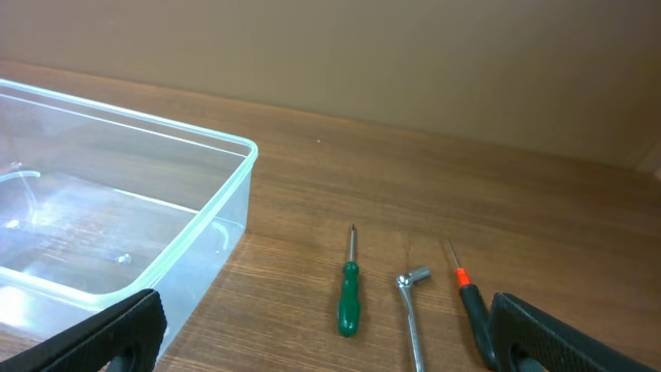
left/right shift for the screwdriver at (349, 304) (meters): right: 0.017
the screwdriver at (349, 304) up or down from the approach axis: down
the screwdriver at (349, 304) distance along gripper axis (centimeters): 14.0
